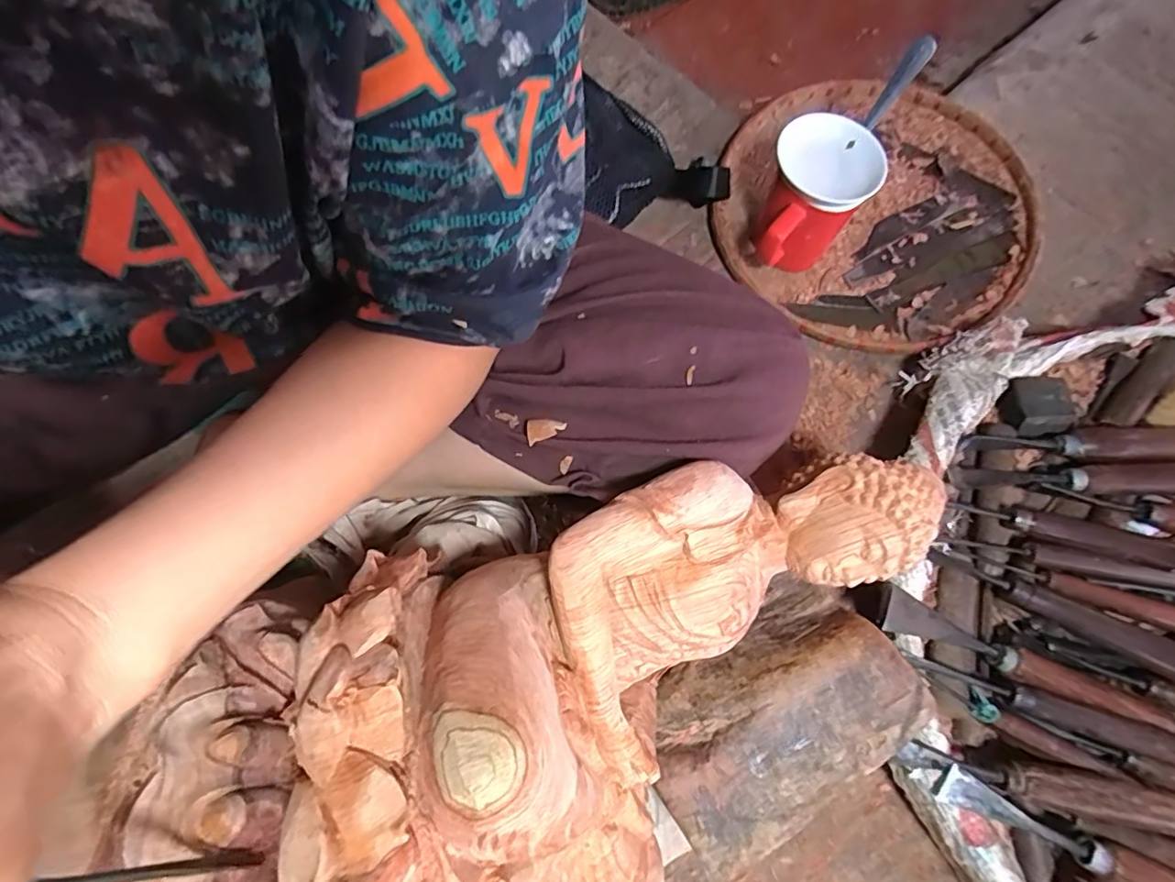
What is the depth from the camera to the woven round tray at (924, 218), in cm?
54.2
